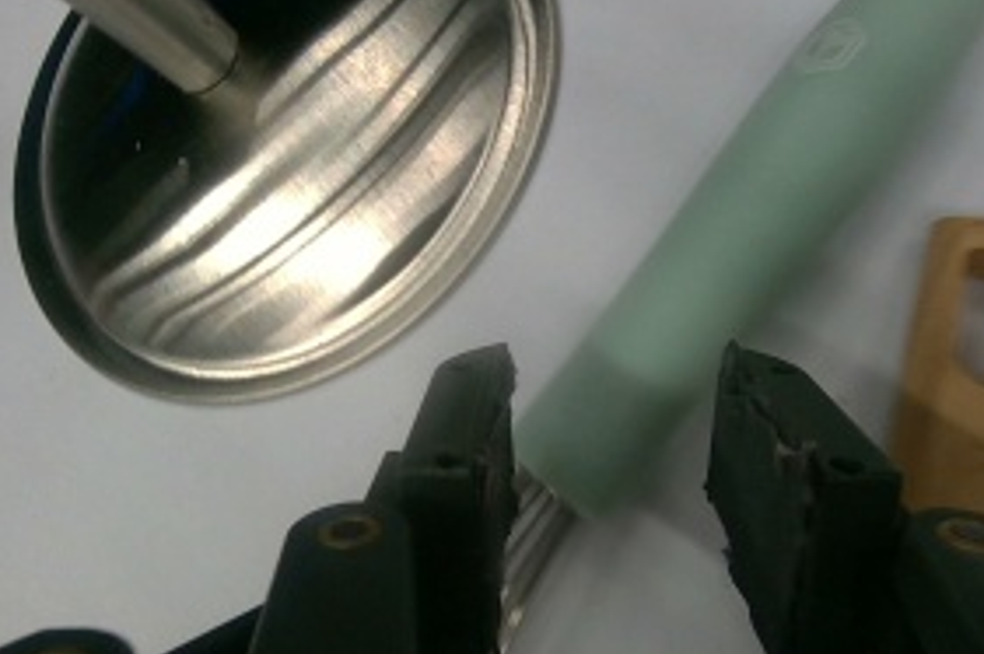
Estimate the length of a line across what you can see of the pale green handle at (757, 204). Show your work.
Actual size: about 2.2 cm
Opposite edges: (712, 168), (810, 247)
Apparent size = sqrt((810 - 712)^2 + (247 - 168)^2) = 126 px
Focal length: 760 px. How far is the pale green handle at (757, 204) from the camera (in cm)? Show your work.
Depth = focal length * actual size / apparent size = 760 * 2.2 / 126 = 13.3 cm
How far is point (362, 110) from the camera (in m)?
0.17
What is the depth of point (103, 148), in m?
0.19
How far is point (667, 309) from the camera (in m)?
0.13
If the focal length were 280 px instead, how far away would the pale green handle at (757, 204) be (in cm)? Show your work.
Depth = focal length * actual size / apparent size = 280 * 2.2 / 126 = 4.9 cm
